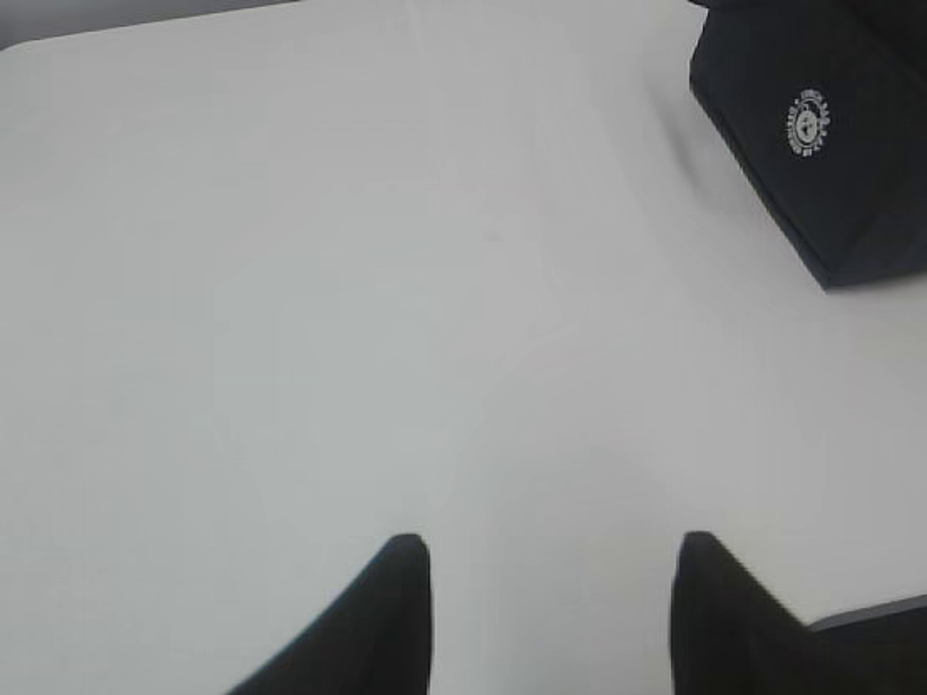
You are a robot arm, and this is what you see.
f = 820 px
1. Relative to the hand, does the small white logo fall on the left or right?
Hmm, right.
2. Horizontal and vertical move so the jaws point at the bag at x=882, y=124?
The offset is 6.2 inches to the right and 1.8 inches up.
3. Estimate how much forward motion is left before the fingertips come level with the small white logo.
14.0 inches in the pointing direction.
4. Along the approach vector, what's the offset from the TCP to the bag at x=882, y=124?
Approximately 12.1 inches.
5. Check the wrist cam and decide if the hand goes up or down to aim at the small white logo.
Move the hand up.
